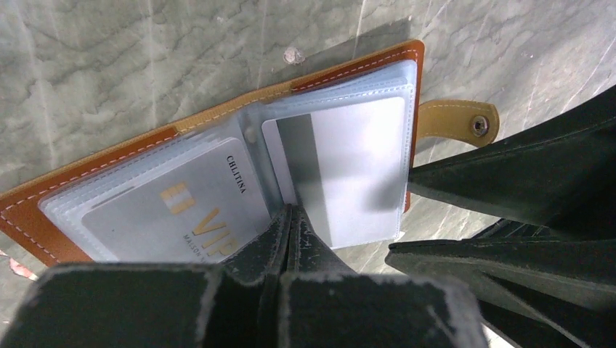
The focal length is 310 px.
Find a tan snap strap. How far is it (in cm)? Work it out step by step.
Location: (458, 119)
Opposite edges: (457, 140), (458, 100)
Span in the image = √((458 − 457)² + (140 − 100)²) = 40 px
True span ≈ 2.0 cm
Distance from the camera = focal length × true span / span in the image = 310 × 2.0 / 40 = 15.5 cm
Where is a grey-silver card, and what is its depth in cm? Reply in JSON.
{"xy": [349, 167], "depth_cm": 13.4}
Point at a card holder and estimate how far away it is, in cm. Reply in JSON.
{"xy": [349, 67], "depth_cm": 12.1}
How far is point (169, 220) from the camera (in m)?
0.11
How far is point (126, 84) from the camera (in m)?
0.10
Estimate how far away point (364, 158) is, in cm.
13.2
